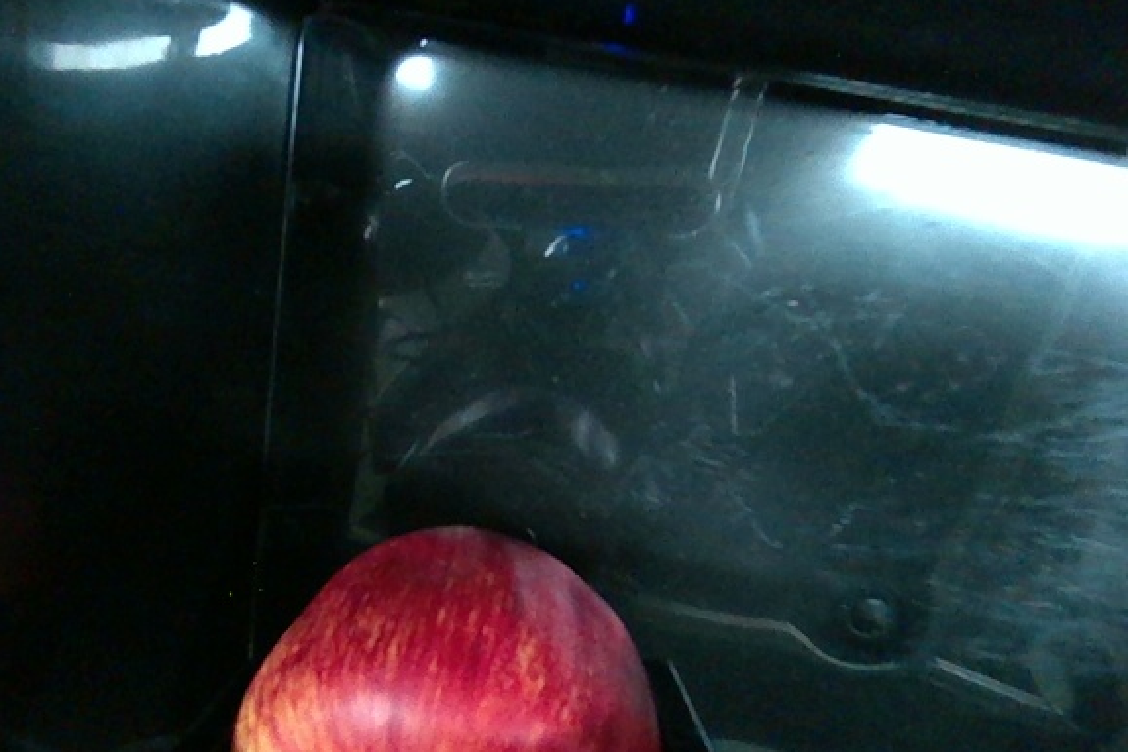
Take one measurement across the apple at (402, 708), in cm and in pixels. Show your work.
True size ≈ 6.7 cm
Endpoints: (240, 708), (656, 708)
Size in the image = 656 − 240 = 416 px
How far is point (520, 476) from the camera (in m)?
0.175
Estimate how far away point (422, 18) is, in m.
0.150
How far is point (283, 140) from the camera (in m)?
0.155
